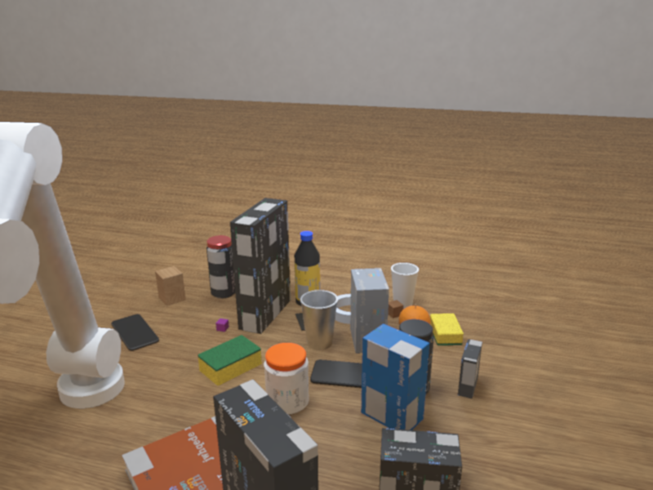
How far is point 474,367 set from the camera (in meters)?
1.048

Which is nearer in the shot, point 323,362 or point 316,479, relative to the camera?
point 316,479

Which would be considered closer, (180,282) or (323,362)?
(323,362)

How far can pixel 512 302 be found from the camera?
1416mm

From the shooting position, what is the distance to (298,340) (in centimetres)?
126.3

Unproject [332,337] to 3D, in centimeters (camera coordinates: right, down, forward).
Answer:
(1.3, 20.3, 123.9)

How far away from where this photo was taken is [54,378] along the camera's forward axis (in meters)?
1.143

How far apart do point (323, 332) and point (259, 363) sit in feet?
0.484

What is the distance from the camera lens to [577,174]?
243.6 cm

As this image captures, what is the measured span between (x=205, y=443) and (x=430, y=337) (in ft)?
1.419

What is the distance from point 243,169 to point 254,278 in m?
1.383

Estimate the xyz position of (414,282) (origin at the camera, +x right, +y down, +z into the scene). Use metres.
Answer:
(0.211, 0.089, 1.360)

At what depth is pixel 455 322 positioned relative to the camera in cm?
126.8

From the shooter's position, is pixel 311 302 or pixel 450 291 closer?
pixel 311 302

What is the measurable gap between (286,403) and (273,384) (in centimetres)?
4.4

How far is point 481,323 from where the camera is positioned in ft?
4.346

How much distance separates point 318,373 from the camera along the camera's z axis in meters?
1.139
